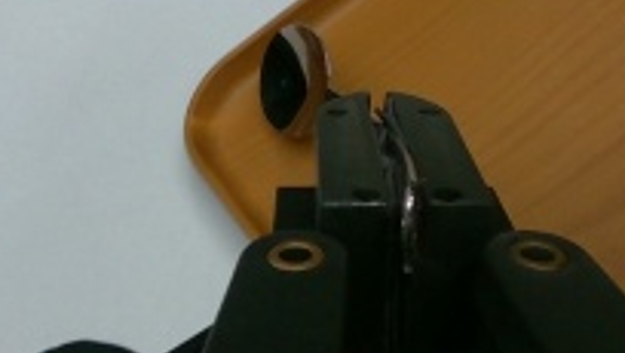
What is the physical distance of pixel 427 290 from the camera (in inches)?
3.26

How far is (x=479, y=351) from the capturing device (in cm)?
8.0

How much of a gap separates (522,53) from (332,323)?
180mm

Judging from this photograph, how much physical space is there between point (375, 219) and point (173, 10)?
23.8cm

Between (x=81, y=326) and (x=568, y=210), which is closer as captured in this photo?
(x=568, y=210)

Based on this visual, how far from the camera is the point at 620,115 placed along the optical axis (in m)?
0.20

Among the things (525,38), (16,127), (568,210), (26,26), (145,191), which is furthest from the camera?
(26,26)

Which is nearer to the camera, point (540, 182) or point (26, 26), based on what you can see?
point (540, 182)

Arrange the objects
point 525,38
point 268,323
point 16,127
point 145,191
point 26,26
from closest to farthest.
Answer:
point 268,323 → point 525,38 → point 145,191 → point 16,127 → point 26,26

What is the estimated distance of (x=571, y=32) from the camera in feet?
0.72

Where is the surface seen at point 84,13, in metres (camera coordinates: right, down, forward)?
(-0.110, -0.079, 0.317)

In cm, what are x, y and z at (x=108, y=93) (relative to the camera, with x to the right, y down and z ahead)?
(-8.7, -3.5, 28.1)

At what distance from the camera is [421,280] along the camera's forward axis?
82mm

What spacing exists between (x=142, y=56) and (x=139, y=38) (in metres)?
0.01

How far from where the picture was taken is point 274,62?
0.22 meters

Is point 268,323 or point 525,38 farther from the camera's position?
point 525,38

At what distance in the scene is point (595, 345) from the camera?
0.06 m

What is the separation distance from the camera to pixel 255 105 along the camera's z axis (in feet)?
0.81

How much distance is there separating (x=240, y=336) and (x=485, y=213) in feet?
0.11

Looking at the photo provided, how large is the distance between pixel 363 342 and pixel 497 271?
22mm

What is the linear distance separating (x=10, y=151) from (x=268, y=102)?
5.01 inches

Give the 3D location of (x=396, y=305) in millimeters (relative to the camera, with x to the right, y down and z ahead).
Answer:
(11, 16, 86)

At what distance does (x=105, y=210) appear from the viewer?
248mm
